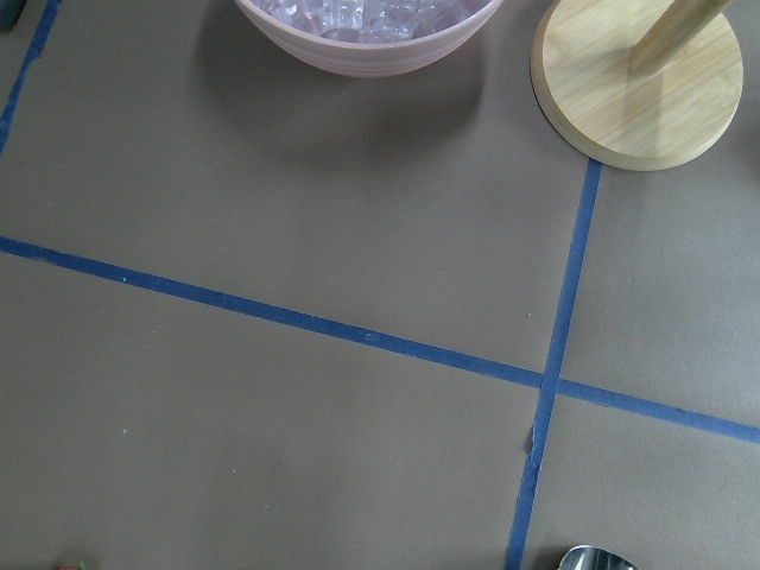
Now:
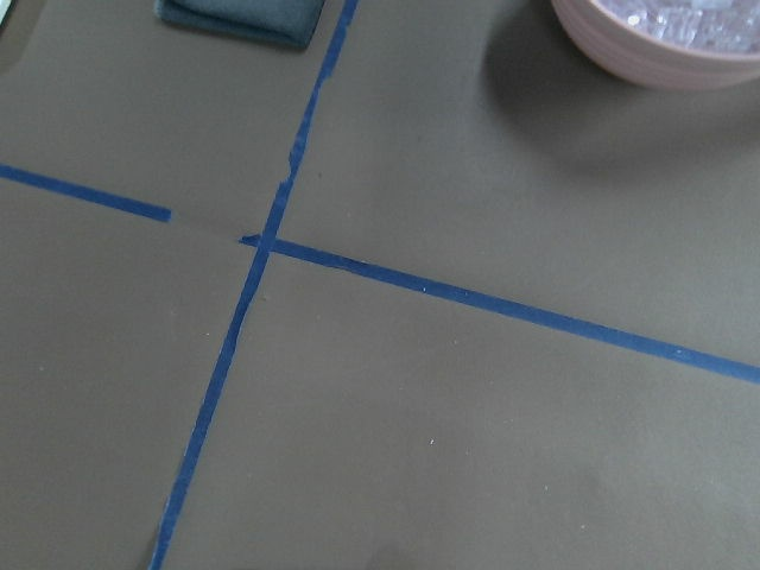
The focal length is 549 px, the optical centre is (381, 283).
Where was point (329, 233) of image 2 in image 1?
[29, 223]
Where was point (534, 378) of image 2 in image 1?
[229, 365]
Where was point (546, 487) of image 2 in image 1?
[234, 470]
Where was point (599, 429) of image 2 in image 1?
[287, 412]
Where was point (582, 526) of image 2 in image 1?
[266, 505]
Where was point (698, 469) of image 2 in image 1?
[378, 446]
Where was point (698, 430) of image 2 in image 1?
[381, 409]
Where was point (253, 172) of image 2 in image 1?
out of view
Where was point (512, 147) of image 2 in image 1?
[220, 134]
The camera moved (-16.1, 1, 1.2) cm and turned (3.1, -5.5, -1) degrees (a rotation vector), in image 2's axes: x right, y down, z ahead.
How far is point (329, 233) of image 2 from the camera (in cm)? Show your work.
In image 1: (29, 223)
Lens distortion: small
Corrected for the turn = (29, 223) rotated by (-3.1, 5.5, 1) degrees = (101, 250)
Disparity in x = 101 - 329 = -228 px
Pixels from centre = 101 - 381 = -280 px
Depth = (focal length · move right - pixels from centre · move ahead) / disparity = (549 · (-16.1) - (-280) · 1.2) / (-228) = (-8838.9 - (-336)) / (-228) = -8502.9 / (-228) = 37.3 cm
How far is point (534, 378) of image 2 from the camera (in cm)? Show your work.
In image 1: (229, 365)
Lens distortion: small
Corrected for the turn = (229, 365) rotated by (-3.1, 5.5, 1) degrees = (282, 391)
Disparity in x = 282 - 534 = -252 px
Pixels from centre = 282 - 381 = -99 px
Depth = (focal length · move right - pixels from centre · move ahead) / disparity = (549 · (-16.1) - (-99) · 1.2) / (-252) = (-8838.9 - (-118.8)) / (-252) = -8720.1 / (-252) = 34.6 cm
